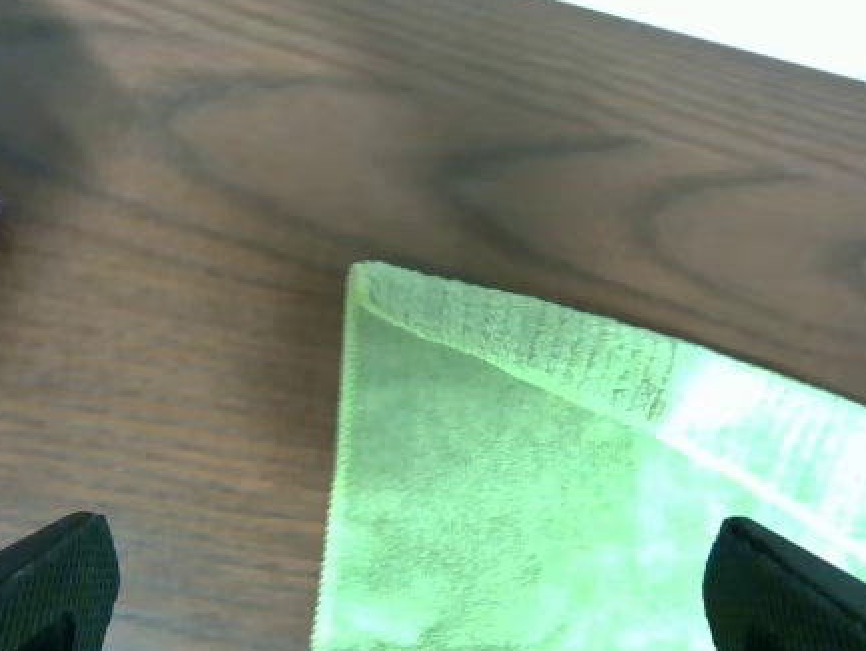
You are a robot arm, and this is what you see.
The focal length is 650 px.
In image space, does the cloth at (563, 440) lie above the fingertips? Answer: Yes
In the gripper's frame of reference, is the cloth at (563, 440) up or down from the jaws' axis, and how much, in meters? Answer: Down by 0.077 m
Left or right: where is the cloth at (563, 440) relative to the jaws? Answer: Right
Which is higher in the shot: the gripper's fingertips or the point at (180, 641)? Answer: The gripper's fingertips
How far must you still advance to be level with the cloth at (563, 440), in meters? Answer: About 0.131 m
